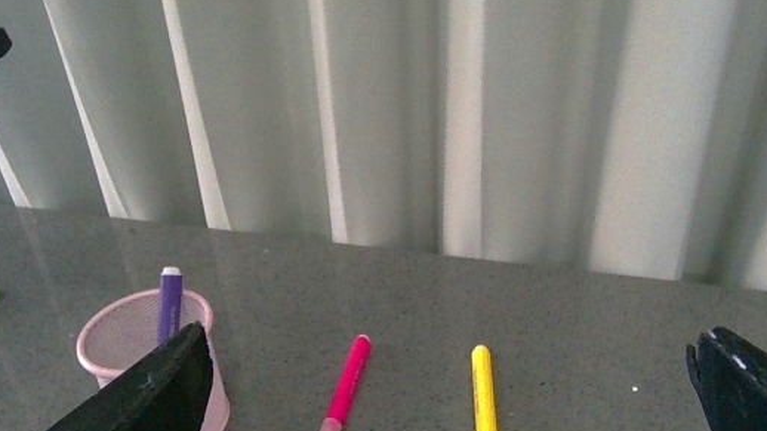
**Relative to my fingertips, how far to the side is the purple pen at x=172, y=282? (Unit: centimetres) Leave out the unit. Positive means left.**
+16.2

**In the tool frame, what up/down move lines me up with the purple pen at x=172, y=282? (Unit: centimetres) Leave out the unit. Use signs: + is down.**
+17.6

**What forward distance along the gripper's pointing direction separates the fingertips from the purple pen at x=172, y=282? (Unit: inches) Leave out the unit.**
9.9

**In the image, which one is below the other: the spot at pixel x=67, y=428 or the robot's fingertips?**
the spot at pixel x=67, y=428

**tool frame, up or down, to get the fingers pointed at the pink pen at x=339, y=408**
down

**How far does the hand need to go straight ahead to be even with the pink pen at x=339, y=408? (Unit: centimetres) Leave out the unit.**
24.8

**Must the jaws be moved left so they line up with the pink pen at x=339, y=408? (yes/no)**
yes

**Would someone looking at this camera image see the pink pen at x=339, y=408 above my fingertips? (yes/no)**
no

